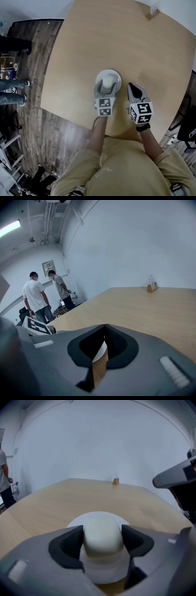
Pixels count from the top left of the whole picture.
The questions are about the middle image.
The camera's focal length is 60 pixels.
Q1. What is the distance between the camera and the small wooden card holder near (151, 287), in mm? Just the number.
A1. 321

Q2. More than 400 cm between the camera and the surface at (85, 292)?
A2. no

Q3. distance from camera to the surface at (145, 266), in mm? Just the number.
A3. 360

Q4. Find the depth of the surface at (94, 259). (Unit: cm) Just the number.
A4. 79.7

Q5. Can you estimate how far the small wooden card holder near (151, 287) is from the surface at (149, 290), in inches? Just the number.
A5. 1.2

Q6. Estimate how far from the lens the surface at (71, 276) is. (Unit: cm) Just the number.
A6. 194.7

